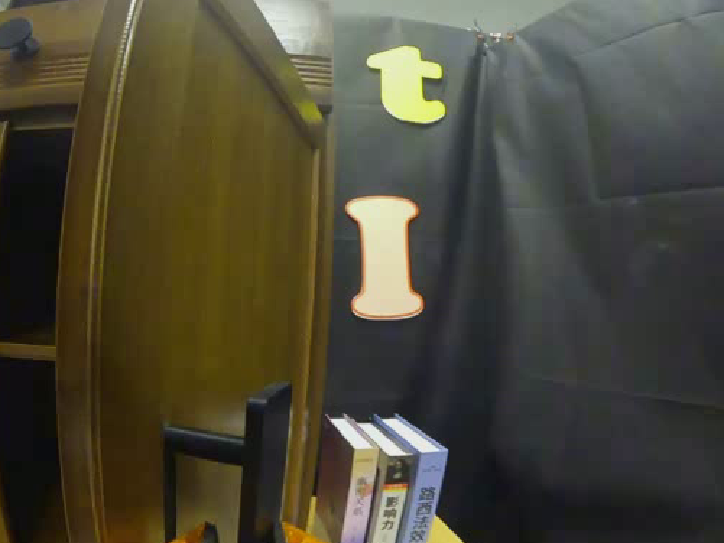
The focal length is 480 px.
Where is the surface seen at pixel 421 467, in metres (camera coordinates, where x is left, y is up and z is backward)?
(-0.074, -0.234, -0.459)

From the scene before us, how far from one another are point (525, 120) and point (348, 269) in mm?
572

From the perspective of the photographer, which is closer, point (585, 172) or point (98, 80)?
point (98, 80)

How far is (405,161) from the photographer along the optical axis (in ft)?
3.578

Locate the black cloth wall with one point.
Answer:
(690, 296)

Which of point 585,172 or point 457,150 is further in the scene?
point 457,150

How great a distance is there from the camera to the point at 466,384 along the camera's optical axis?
3.235 ft

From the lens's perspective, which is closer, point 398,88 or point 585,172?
point 585,172

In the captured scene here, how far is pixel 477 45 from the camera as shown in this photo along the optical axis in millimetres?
1192

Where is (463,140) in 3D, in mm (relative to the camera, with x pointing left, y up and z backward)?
(-273, 378, -1137)

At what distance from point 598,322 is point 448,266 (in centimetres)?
43.7

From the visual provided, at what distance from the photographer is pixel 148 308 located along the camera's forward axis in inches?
5.15

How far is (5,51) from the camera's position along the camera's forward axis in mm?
283

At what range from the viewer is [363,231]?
1034 mm

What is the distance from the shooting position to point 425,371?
1.061 metres

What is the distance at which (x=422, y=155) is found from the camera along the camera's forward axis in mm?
1105

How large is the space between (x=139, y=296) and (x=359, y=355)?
0.913 metres

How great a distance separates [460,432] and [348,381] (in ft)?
0.929
